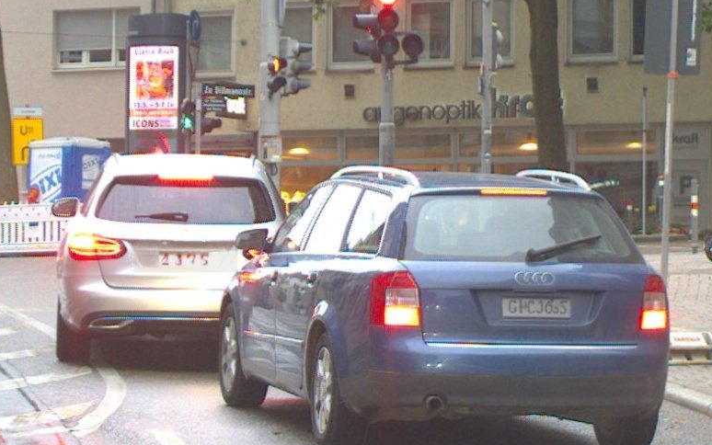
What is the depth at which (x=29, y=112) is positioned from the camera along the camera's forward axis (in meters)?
63.4

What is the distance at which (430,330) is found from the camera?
1514 centimetres

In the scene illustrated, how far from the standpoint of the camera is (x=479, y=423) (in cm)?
1614

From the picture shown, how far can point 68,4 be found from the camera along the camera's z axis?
2942 inches

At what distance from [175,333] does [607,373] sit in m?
6.48

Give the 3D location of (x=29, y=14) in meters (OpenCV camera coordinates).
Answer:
(-7.78, -4.95, 75.12)

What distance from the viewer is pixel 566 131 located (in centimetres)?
6020

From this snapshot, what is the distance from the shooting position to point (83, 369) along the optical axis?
21.2 m

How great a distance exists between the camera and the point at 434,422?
15.6 metres

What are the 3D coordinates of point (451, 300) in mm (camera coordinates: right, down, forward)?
(461, 374, 15263)

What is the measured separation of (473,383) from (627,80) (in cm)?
5275

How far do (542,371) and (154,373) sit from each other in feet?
21.1

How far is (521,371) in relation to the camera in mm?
15212

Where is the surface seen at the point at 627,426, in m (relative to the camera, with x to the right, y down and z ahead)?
(1.39, 1.04, 16.18)

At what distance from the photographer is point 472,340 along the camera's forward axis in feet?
50.1
